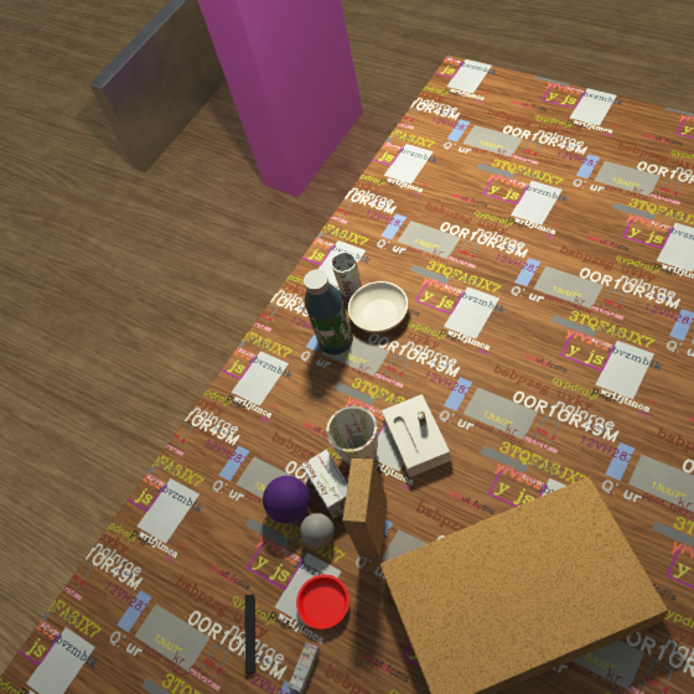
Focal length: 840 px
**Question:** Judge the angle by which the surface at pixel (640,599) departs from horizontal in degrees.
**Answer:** 0°

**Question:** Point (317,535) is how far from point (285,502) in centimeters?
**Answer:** 5 cm

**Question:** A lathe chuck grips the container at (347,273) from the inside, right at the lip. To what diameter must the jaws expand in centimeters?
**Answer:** 3 cm

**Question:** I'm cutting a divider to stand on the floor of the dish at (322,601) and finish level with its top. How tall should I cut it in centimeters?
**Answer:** 1 cm

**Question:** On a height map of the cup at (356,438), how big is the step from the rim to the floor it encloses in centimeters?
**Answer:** 7 cm

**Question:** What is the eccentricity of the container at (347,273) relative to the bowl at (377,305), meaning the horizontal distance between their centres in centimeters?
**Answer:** 6 cm

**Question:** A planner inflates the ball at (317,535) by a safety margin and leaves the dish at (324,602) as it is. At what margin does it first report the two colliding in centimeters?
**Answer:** 3 cm

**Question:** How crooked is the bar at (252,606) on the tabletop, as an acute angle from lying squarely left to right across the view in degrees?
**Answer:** 86°

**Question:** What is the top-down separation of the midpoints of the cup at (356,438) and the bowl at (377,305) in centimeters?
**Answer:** 21 cm

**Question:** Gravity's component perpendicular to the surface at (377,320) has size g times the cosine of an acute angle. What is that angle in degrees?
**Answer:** 0°

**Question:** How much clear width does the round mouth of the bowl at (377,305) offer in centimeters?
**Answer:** 8 cm

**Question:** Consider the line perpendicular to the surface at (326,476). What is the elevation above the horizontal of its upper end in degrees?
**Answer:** 90°

